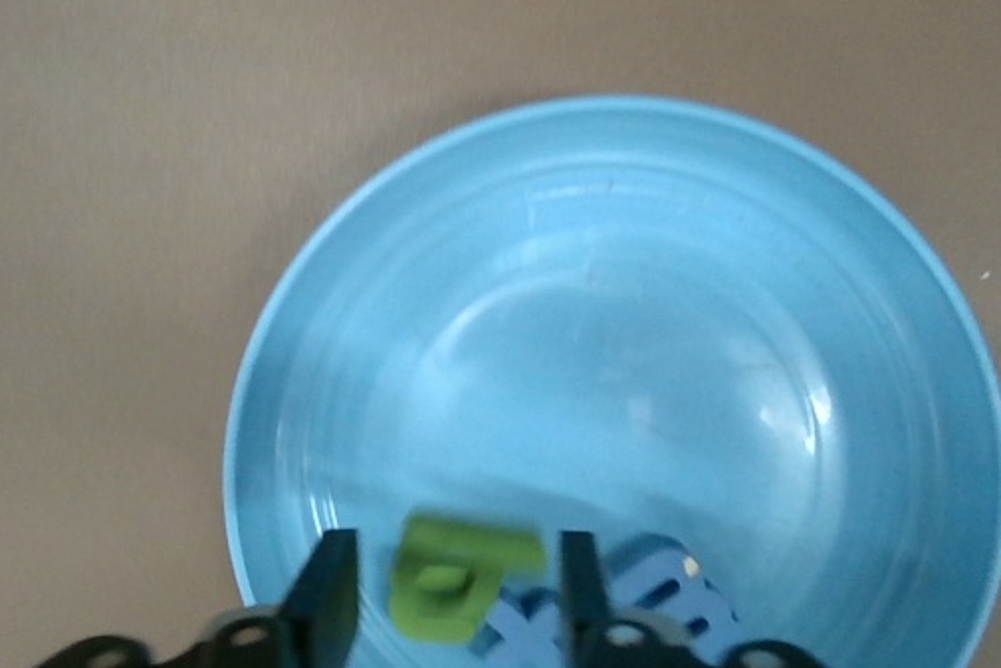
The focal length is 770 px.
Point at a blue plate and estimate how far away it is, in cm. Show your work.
Position in the image: (613, 316)
Opposite edges: (227, 472), (997, 386)
Span in pixels = sqrt((997 - 227)^2 + (472 - 386)^2) = 775 px
Actual span ≈ 19.7 cm
Depth = focal length * actual span / span in pixels = 770 * 19.7 / 775 = 19.6 cm
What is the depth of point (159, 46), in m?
0.219
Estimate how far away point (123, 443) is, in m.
0.228
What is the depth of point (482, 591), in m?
0.216
